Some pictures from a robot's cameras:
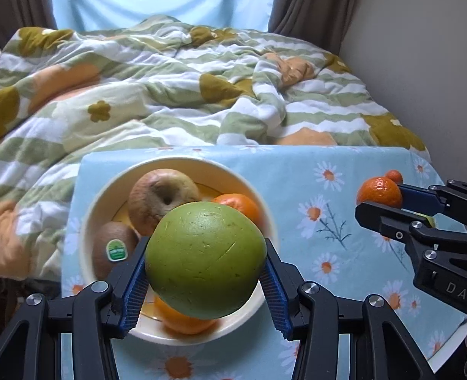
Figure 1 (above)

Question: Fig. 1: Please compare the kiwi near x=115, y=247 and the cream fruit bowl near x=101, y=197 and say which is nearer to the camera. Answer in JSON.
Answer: {"result": "kiwi"}

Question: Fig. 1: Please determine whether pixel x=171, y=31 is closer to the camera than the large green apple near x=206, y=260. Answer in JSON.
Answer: {"result": false}

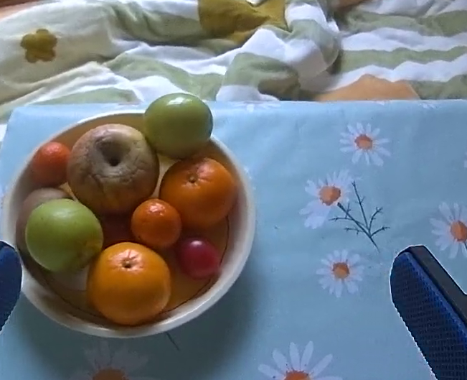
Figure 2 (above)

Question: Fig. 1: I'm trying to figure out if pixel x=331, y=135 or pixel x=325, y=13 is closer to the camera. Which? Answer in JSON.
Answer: {"result": "pixel x=331, y=135"}

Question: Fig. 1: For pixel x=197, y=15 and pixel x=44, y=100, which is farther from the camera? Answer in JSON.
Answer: {"result": "pixel x=197, y=15"}

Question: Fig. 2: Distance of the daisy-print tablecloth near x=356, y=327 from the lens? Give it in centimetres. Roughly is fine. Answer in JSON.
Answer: {"result_cm": 33}

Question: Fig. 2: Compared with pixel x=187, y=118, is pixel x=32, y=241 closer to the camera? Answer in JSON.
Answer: {"result": true}

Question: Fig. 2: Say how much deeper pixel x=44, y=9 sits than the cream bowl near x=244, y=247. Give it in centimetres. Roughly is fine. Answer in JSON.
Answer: {"result_cm": 39}

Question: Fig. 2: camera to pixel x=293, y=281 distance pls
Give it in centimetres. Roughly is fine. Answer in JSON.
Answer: {"result_cm": 35}

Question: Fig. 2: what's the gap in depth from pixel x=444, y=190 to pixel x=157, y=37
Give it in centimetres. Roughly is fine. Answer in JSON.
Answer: {"result_cm": 35}

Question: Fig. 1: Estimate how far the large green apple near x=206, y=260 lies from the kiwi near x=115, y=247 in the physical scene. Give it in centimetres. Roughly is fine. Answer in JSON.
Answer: {"result_cm": 15}

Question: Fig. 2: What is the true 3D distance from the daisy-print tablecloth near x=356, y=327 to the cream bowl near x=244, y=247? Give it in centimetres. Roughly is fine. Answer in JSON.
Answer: {"result_cm": 11}

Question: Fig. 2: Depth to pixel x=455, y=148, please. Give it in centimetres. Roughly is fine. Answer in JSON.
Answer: {"result_cm": 43}

